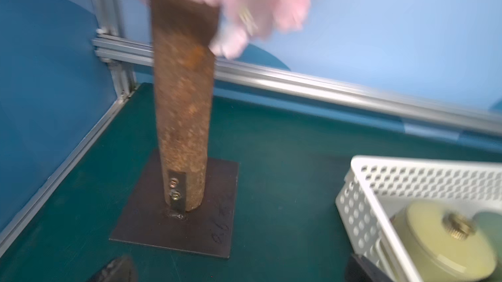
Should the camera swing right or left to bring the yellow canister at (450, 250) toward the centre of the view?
Right
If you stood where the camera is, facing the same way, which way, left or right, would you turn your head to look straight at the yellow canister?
Right
